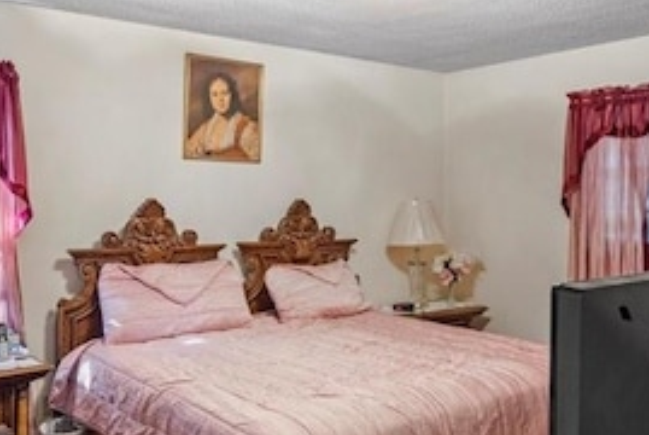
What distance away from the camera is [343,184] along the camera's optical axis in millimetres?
4908

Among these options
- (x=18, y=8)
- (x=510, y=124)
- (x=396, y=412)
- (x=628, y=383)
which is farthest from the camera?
(x=510, y=124)

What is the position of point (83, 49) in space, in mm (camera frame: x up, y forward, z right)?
(883, 3871, -1258)

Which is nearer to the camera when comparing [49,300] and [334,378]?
[334,378]

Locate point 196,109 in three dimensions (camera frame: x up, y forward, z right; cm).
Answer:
(62, 423, -73)

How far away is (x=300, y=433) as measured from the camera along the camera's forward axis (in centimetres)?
233

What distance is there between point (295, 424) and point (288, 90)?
2.71 meters

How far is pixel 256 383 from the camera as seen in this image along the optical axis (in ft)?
9.47

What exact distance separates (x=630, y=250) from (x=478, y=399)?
69.9 inches

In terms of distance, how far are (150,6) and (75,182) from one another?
1.00 meters

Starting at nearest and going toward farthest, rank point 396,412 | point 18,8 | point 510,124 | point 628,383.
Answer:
1. point 628,383
2. point 396,412
3. point 18,8
4. point 510,124

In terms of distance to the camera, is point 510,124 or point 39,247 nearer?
point 39,247

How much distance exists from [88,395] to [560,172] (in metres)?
3.06

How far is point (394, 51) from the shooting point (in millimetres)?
4640

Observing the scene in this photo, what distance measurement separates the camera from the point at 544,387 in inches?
116

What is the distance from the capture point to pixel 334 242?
4782 mm

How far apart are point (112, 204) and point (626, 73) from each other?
305 cm

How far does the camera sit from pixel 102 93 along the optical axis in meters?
3.94

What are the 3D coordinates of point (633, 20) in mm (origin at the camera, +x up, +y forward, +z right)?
(1043, 3687, 1646)

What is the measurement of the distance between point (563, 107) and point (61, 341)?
128 inches

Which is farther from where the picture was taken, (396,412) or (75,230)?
(75,230)

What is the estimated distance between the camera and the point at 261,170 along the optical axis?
4539 millimetres

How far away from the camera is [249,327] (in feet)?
13.3
